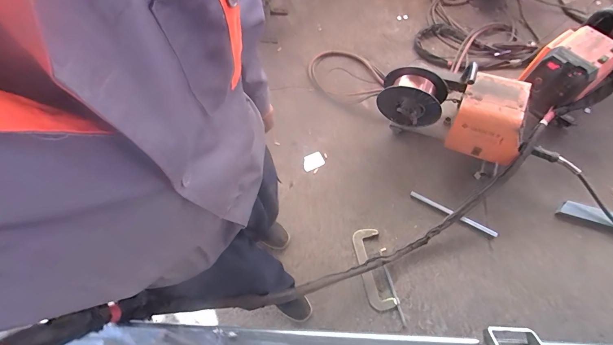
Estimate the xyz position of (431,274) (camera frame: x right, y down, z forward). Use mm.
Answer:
(520, 427, 1311)

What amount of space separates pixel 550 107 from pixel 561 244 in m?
0.605

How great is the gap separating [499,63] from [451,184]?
2.964 ft

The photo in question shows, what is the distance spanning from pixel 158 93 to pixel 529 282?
5.222ft

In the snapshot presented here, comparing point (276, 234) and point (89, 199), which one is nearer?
point (89, 199)

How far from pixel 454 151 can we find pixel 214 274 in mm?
1240

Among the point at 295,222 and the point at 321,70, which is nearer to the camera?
the point at 295,222

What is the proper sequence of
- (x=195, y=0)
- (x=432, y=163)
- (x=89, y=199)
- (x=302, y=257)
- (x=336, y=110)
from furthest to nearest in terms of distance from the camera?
(x=336, y=110), (x=432, y=163), (x=302, y=257), (x=89, y=199), (x=195, y=0)

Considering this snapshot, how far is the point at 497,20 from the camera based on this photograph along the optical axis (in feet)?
6.070

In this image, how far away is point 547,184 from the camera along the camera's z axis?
143.8 centimetres

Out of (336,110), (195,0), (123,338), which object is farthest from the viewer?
(336,110)

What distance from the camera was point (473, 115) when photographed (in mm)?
1271

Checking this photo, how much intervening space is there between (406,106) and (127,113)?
125.9 centimetres

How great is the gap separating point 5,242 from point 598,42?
1.997 m

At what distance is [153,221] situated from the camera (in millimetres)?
284

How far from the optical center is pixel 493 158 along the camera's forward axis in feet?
4.380

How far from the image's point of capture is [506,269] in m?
1.326

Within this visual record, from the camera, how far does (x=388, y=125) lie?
156.7cm

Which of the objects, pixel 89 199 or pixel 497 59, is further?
pixel 497 59

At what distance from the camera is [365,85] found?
1.733 meters

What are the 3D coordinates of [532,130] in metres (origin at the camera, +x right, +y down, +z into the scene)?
(0.996, -0.184, 1.388)

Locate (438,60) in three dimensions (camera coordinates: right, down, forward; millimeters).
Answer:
(746, -631, 1776)

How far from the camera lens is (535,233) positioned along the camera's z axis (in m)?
1.368
